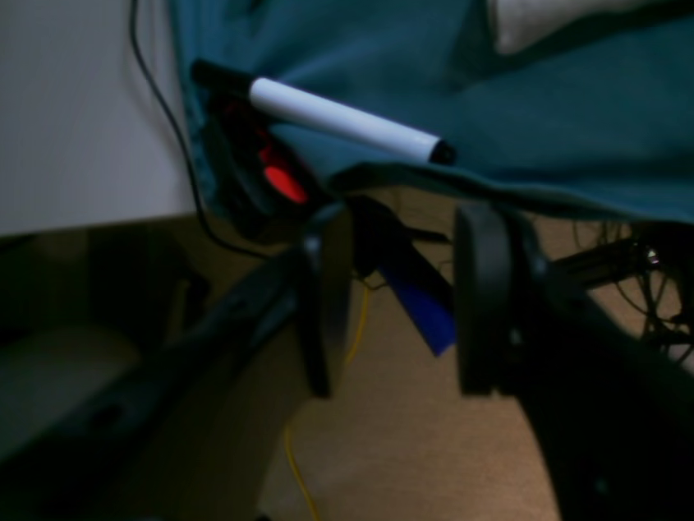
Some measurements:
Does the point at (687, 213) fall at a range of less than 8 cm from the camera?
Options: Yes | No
No
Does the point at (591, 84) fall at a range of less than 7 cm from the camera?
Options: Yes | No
No
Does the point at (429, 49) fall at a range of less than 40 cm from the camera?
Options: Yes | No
Yes
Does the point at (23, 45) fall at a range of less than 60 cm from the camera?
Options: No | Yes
Yes
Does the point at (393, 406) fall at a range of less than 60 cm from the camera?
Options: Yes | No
No
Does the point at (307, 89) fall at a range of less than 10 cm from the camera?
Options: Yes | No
No
